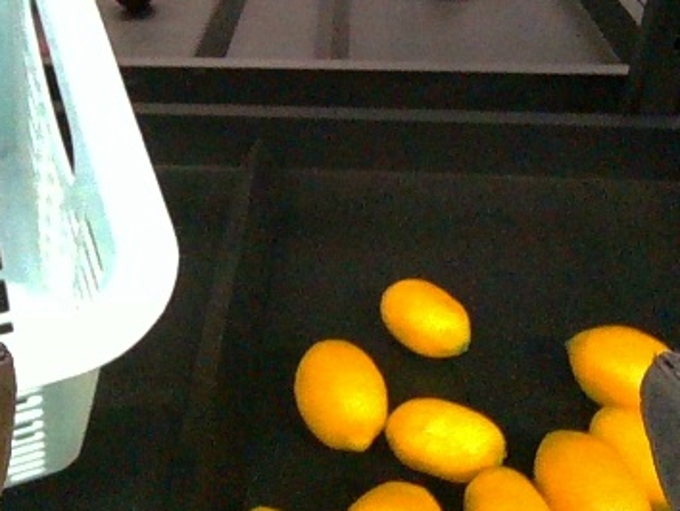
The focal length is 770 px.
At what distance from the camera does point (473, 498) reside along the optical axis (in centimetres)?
53.2

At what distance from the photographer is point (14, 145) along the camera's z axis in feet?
1.479

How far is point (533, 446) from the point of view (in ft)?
1.978

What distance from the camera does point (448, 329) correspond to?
646 mm

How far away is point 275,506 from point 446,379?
0.191 metres

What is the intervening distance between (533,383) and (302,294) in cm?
21.6

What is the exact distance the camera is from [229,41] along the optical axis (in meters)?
1.044

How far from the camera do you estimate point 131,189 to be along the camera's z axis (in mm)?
233

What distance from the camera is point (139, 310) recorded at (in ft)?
0.699

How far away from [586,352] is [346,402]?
0.204 meters

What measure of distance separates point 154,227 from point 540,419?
47.2 cm

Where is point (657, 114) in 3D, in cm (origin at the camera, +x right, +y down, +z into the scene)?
(35.0, -15.8, 87.2)

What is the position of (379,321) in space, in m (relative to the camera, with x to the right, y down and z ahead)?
(0.034, 0.059, 0.711)

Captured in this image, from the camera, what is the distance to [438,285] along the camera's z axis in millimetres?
752

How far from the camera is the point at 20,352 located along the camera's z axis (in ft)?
0.636

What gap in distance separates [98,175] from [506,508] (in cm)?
38.1

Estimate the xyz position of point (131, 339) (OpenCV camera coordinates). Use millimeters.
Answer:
(-58, 23, 208)
